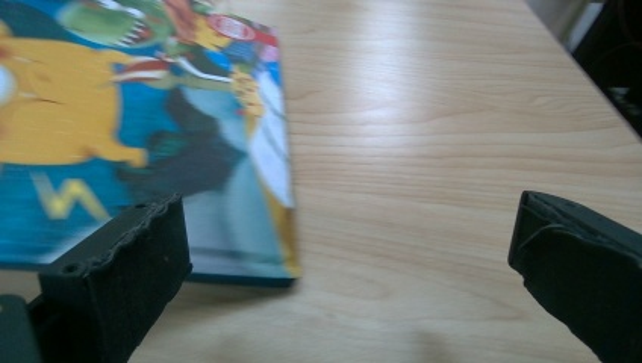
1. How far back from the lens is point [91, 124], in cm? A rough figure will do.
15
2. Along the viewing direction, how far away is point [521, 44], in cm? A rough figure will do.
28
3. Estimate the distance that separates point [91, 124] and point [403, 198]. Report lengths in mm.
148
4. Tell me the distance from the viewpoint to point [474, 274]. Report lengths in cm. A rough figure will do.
13
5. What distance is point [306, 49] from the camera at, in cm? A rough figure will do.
26
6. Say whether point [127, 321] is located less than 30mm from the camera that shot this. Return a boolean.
false
